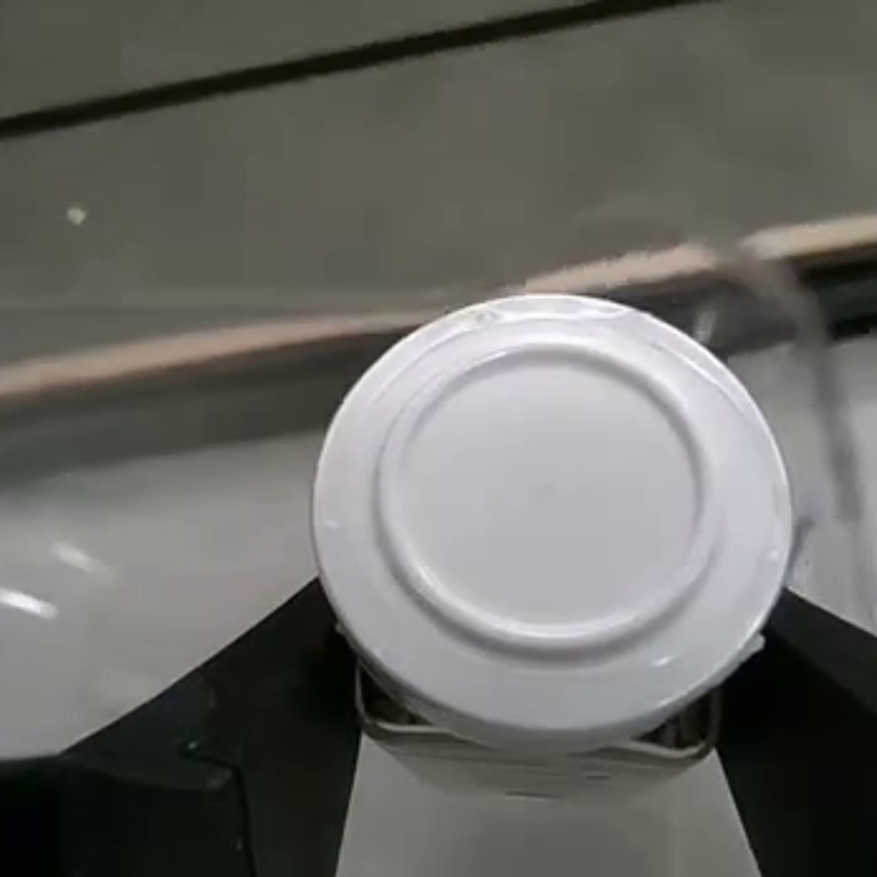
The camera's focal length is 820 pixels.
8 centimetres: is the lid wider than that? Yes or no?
No
